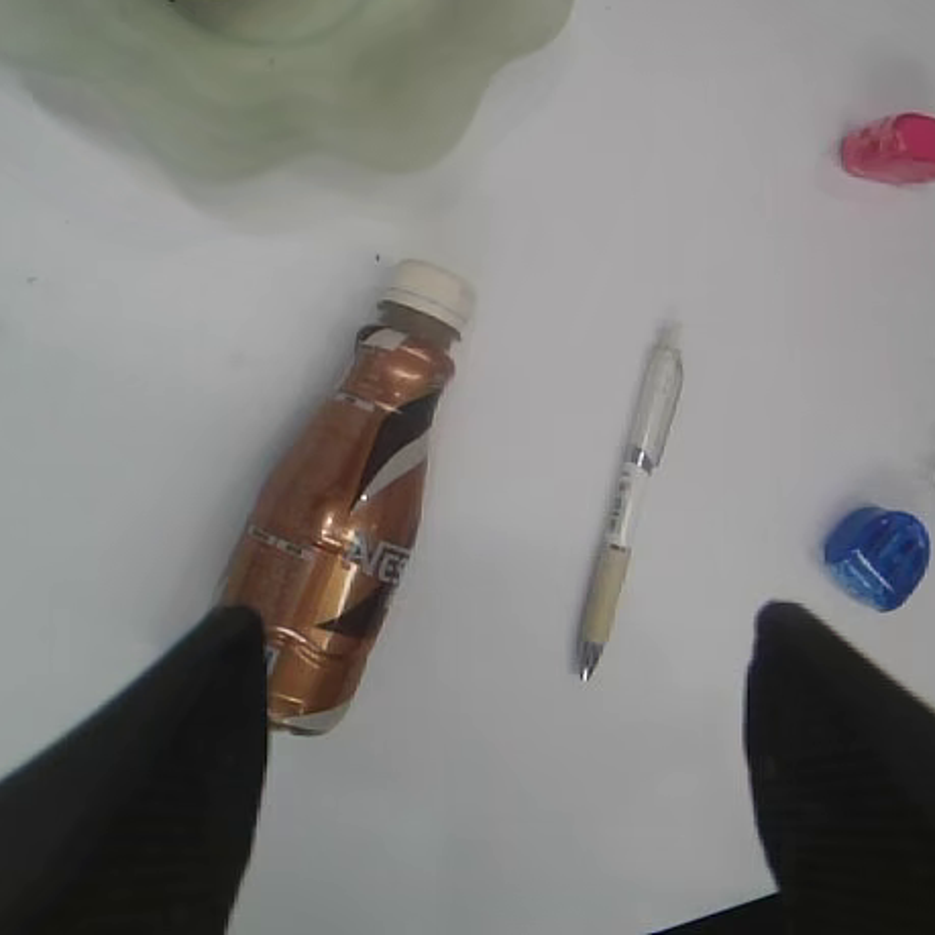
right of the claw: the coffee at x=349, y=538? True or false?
False

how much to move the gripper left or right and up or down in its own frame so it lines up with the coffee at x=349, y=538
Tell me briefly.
Move the gripper 2.0 in left and 3.3 in down.

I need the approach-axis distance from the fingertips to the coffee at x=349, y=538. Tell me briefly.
Around 7.5 in to go.

